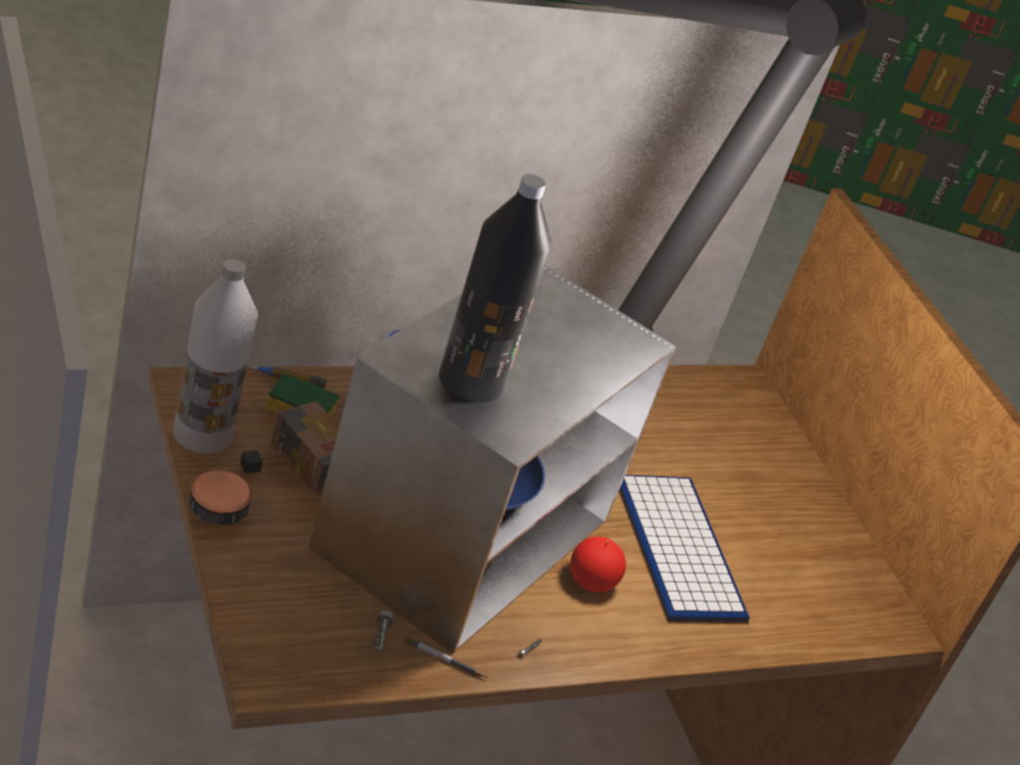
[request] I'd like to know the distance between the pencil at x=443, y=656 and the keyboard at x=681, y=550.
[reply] 0.46 m
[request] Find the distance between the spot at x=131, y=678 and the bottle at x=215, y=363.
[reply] That's roughly 0.92 m.
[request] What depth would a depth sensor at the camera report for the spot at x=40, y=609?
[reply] The camera is 1.84 m from the spot at x=40, y=609.
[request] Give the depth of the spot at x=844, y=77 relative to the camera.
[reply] Close to 4.91 m.
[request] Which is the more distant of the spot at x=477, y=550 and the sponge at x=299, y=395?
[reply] The sponge at x=299, y=395 is the farther one.
